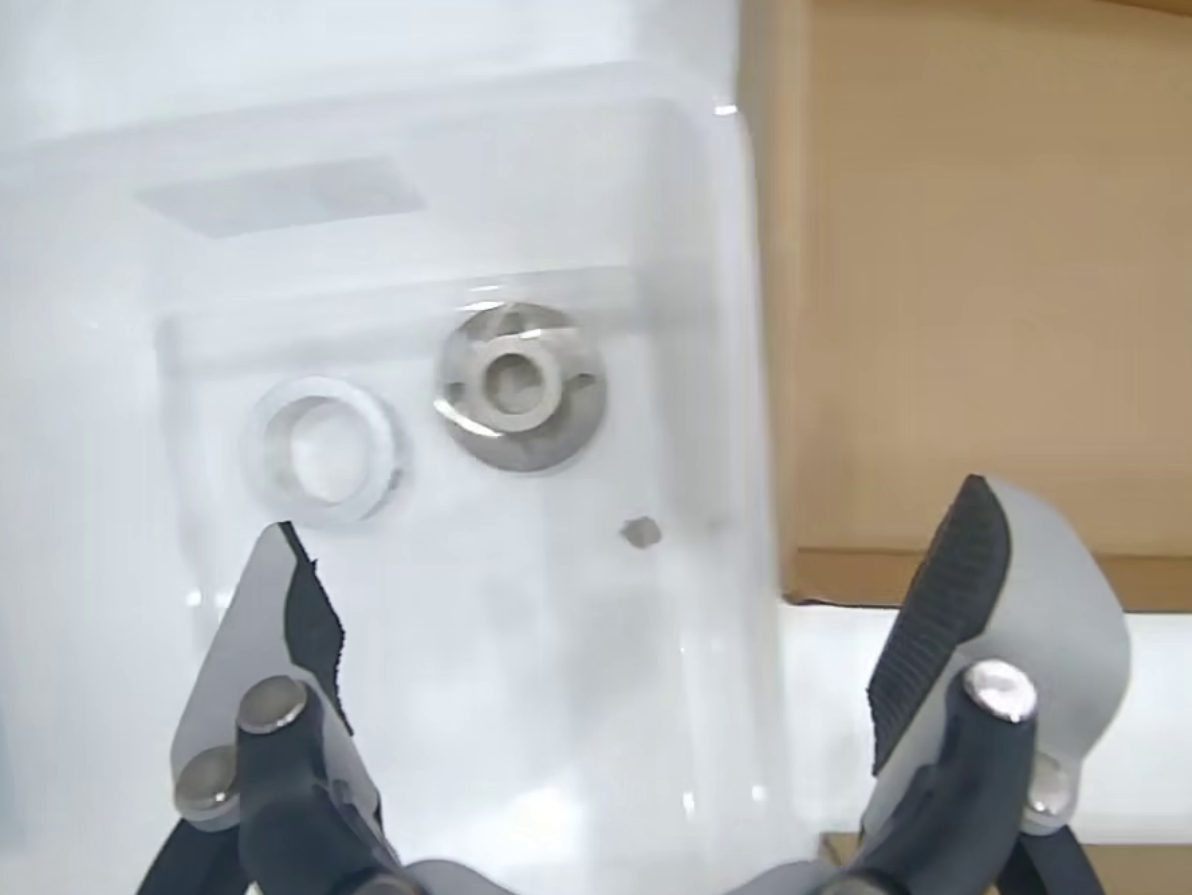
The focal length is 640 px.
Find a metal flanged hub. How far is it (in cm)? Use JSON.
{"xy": [559, 417], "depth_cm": 22.7}
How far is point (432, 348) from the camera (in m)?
0.23
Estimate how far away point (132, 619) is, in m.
0.23
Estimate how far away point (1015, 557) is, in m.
0.08
